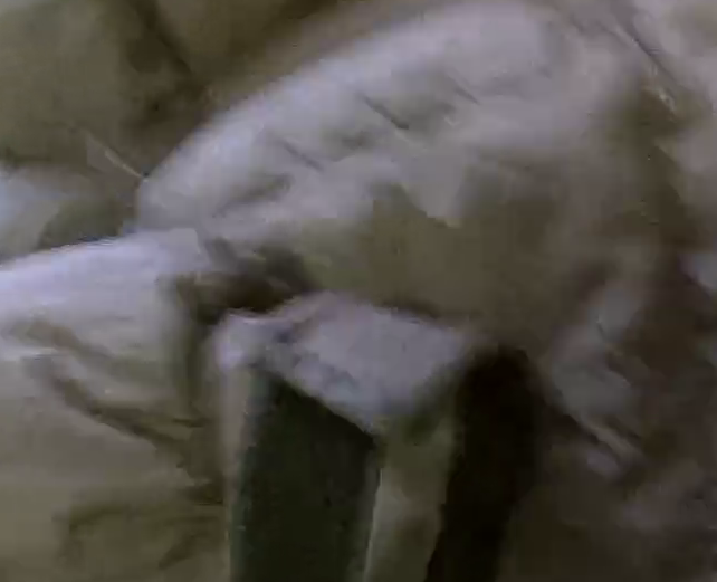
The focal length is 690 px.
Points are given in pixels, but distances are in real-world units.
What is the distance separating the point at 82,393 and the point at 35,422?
0.014 m

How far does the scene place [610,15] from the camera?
0.186 m

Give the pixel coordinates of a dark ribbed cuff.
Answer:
(302,561)

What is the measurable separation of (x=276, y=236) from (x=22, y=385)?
0.067m

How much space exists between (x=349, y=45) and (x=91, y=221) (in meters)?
0.110

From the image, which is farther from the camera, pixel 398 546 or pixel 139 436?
pixel 139 436

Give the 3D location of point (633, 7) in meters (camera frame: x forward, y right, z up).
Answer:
(0.186, 0.083, 0.091)

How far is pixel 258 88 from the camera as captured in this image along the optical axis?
228 millimetres

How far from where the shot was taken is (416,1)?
0.711 ft

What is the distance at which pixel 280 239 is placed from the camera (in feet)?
0.504

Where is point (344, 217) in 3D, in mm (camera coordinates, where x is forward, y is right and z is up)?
(149, -3, 16)

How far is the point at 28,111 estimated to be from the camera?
245 millimetres

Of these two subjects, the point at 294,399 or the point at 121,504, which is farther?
the point at 121,504

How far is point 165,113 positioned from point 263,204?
3.75 inches

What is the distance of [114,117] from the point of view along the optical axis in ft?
0.751

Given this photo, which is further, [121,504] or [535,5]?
[535,5]

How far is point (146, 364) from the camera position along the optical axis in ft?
0.458

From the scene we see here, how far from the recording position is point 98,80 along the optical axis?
0.226 m
